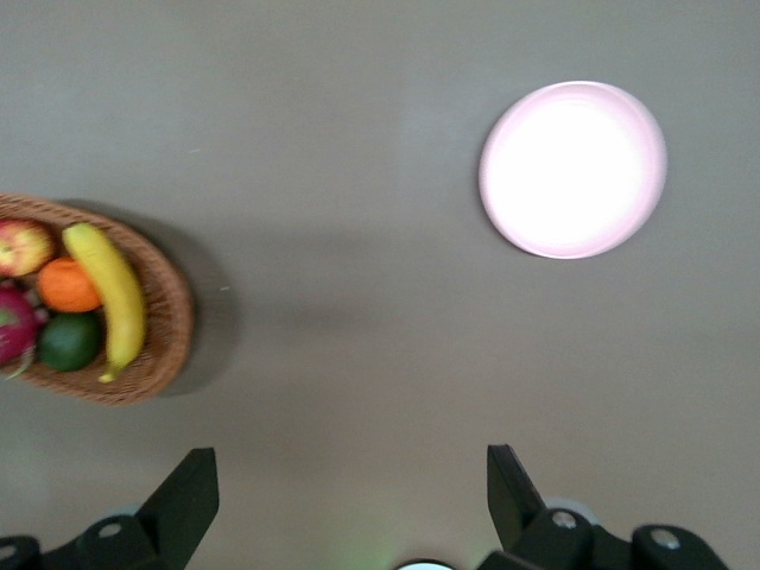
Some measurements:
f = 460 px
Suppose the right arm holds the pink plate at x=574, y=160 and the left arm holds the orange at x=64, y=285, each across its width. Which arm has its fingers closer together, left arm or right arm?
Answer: left arm
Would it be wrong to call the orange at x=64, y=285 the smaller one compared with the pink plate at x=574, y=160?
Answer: no
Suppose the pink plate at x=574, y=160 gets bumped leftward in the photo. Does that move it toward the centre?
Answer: yes
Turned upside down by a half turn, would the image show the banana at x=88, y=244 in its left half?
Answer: no
